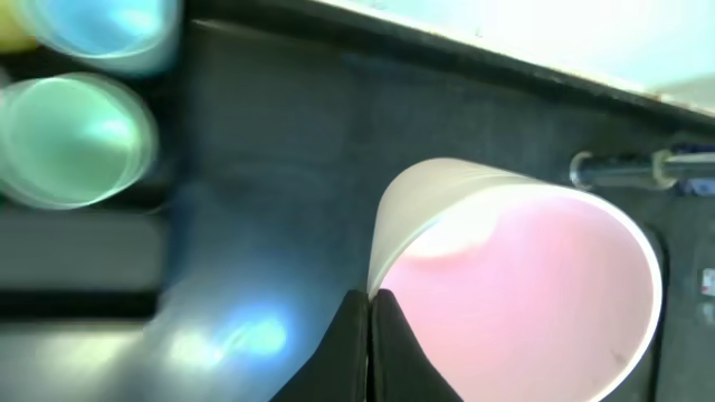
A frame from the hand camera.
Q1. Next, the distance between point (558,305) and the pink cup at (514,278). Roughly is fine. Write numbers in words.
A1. two centimetres

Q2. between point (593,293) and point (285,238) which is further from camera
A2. point (285,238)

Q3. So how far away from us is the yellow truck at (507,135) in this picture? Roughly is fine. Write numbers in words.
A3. not in view

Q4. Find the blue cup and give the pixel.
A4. (106,27)

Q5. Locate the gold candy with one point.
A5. not visible

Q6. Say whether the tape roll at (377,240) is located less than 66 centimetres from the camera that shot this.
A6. tape roll not found

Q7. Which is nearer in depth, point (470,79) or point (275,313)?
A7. point (275,313)

